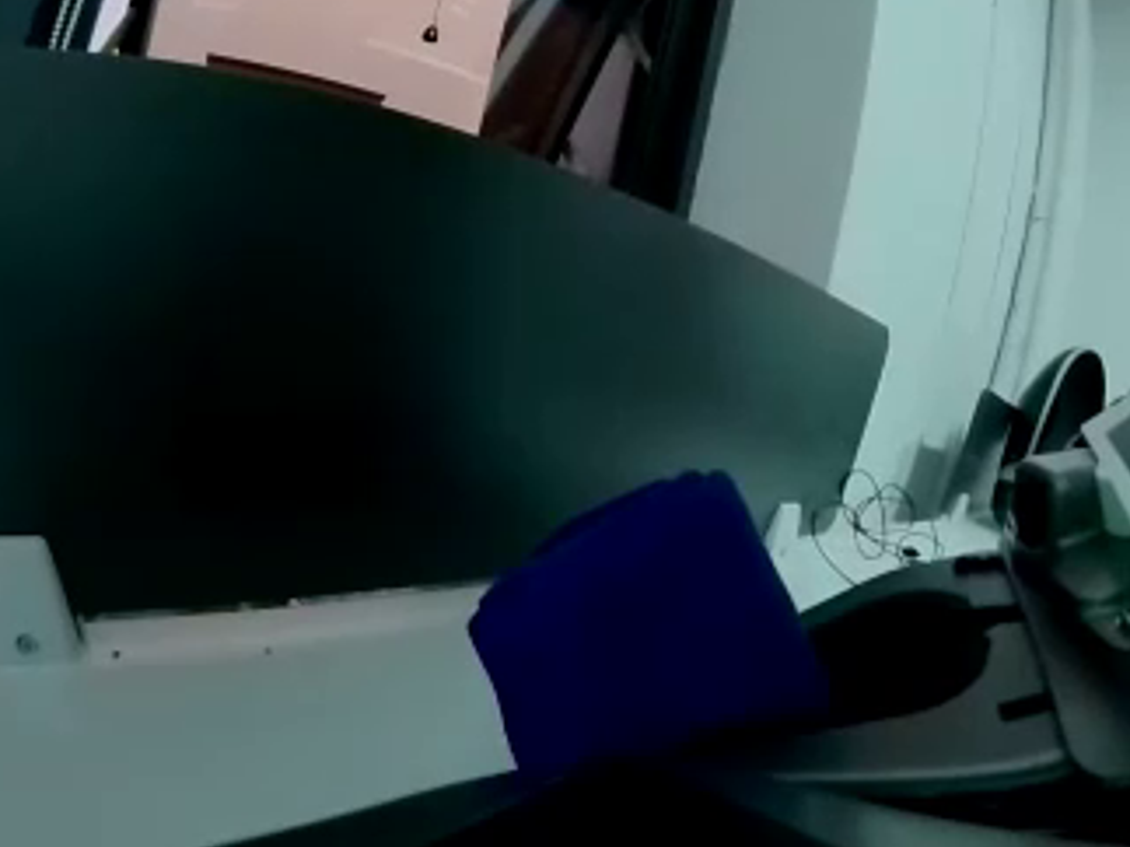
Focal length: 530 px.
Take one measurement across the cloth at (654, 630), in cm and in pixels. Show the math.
Real span ≈ 8.6 cm
Opposite edges: (491, 688), (785, 584)
Span in the image = √((785 − 491)² + (688 − 584)²) = 312 px
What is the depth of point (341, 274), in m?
0.205
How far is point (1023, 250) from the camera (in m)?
1.134
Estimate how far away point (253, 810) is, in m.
0.152
